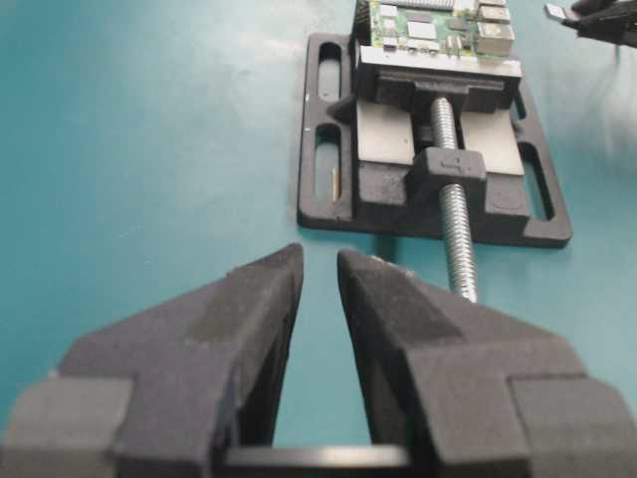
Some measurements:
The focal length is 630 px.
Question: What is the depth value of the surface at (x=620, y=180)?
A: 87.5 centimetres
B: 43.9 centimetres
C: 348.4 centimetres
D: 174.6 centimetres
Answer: B

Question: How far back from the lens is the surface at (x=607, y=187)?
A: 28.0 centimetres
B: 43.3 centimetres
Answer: B

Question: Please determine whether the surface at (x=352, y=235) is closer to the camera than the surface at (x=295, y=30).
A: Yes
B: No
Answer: A

